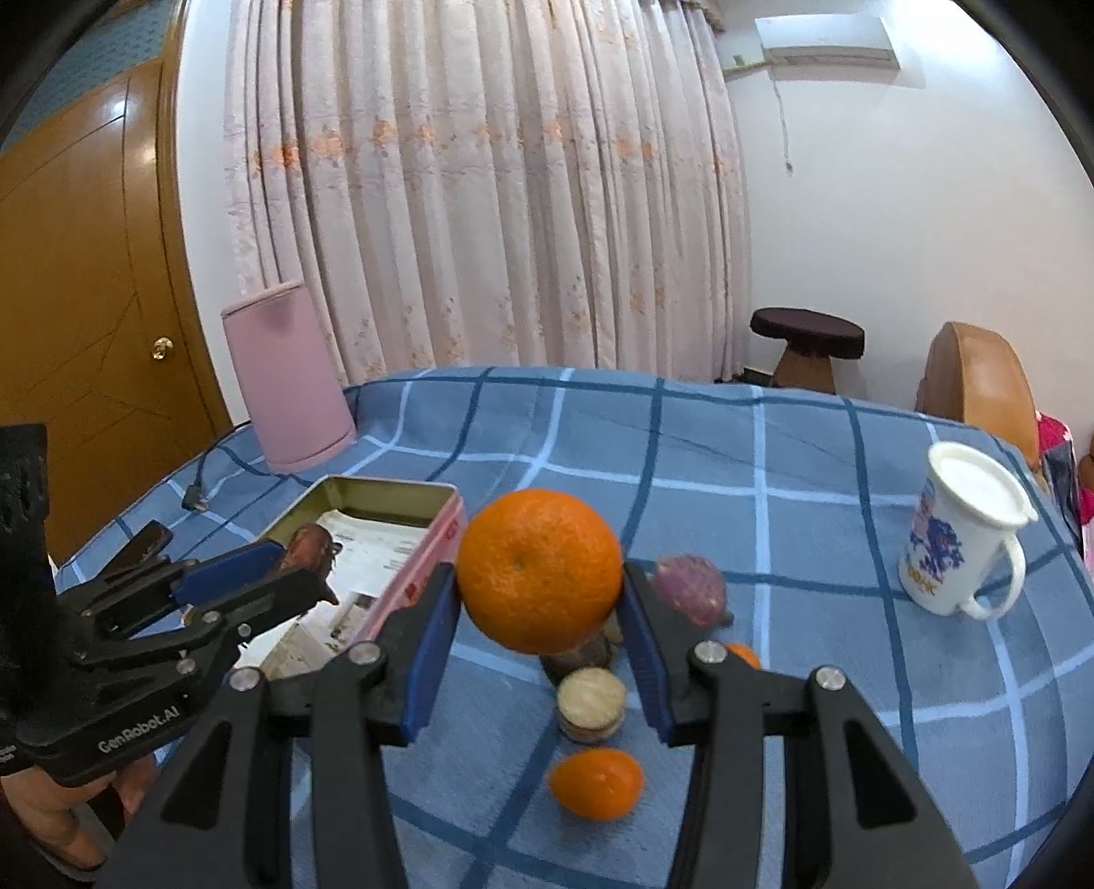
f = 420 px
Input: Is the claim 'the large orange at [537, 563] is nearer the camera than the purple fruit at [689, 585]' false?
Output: no
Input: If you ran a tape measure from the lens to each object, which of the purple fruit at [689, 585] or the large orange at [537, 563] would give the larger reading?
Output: the purple fruit
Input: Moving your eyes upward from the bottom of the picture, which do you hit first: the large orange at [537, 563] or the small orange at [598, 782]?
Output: the small orange
